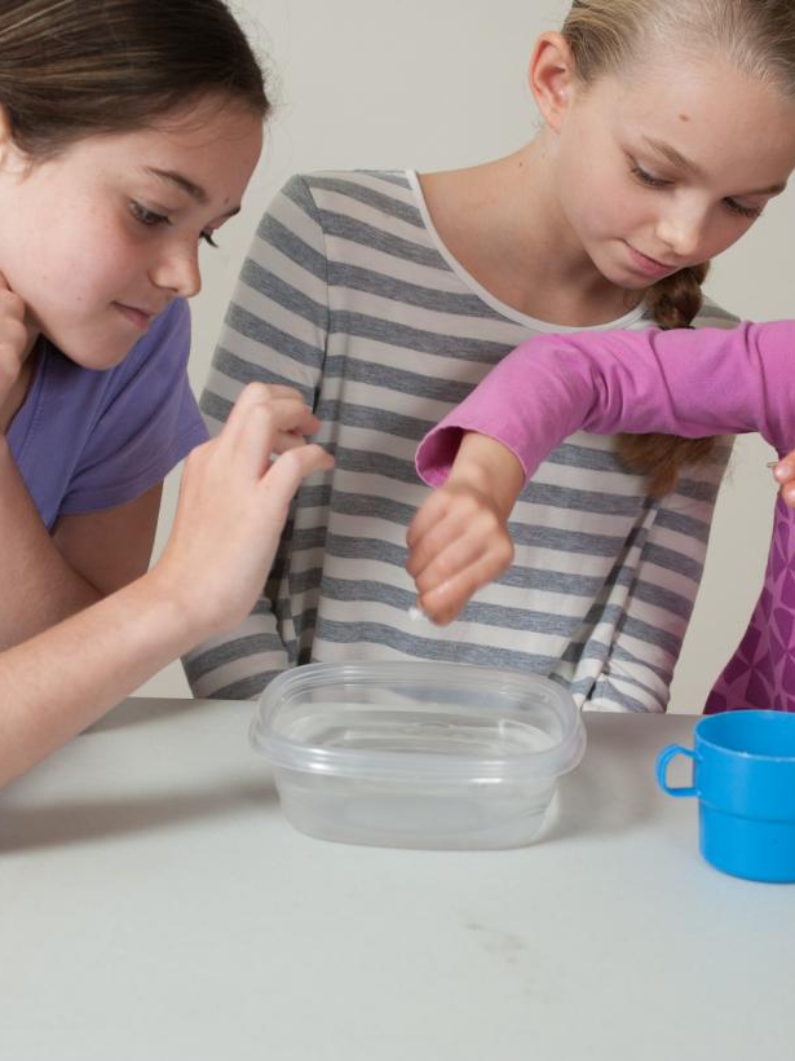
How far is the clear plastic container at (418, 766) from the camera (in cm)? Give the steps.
Opposite edges: (255, 750), (585, 750)
Real span ≈ 20.4 cm
Span in the image = 585 - 255 = 330 px
Focal length ≈ 1570 px
Distance from the camera = focal length * real span / span in the image = 1570 * 20.4 / 330 = 97.1 cm
